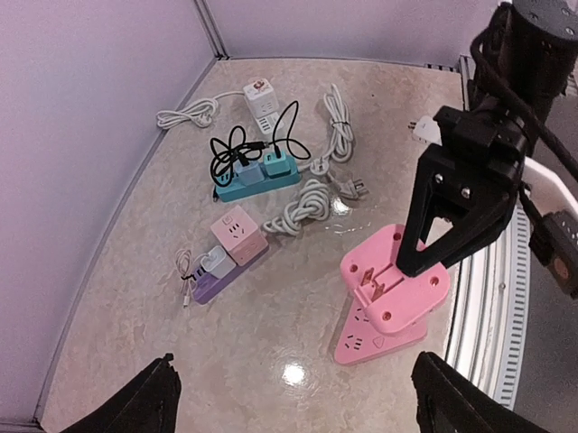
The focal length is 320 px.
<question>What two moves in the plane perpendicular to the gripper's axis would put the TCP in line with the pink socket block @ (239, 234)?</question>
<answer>74 mm to the left / 142 mm down</answer>
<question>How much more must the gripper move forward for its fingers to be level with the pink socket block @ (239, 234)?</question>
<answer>346 mm</answer>
